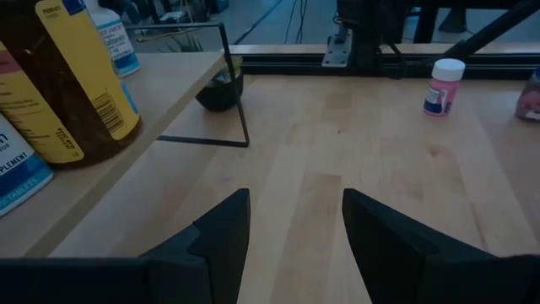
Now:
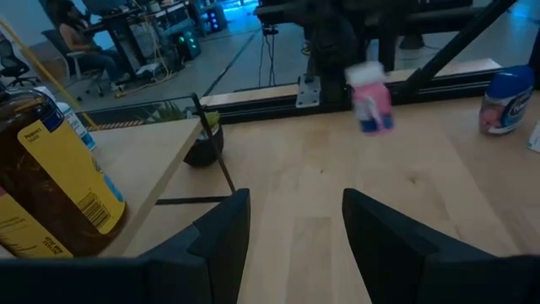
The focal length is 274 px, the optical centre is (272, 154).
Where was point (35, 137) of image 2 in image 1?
[54, 14]
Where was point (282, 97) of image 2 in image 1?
[308, 54]
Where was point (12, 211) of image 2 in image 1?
[26, 91]
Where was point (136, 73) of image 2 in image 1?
[160, 18]
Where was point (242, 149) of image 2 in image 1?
[260, 100]
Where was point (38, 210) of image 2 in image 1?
[52, 97]
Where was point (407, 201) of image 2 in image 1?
[423, 172]
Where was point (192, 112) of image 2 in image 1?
[216, 46]
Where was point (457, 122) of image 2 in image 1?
[492, 103]
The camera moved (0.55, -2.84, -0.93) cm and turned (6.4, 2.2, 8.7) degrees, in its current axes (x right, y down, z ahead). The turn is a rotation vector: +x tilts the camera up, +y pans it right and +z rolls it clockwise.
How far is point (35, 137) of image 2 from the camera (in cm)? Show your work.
Match in image 1: (54, 14)
Lens distortion: small
Without the rotation = (54, 14) rotated by (-6.4, -2.2, -8.7) degrees = (30, 81)
Parallax in y = 81 - 137 = -56 px
Pixels from centre = 81 - 154 = -73 px
Depth = (focal length * move down - pixels from centre * move ahead) / parallax = (274 * (-2.84) - (-73) * (-0.93)) / (-56) = (-778.16 - 67.89) / (-56) = -846.05 / (-56) = 15.1 cm
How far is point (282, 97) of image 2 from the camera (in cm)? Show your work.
Match in image 1: (308, 54)
Lens distortion: small
Without the rotation = (308, 54) rotated by (-6.4, -2.2, -8.7) degrees = (284, 84)
Parallax in y = 84 - 97 = -13 px
Pixels from centre = 84 - 154 = -70 px
Depth = (focal length * move down - pixels from centre * move ahead) / parallax = (274 * (-2.84) - (-70) * (-0.93)) / (-13) = (-778.16 - 65.1) / (-13) = -843.26 / (-13) = 64.9 cm
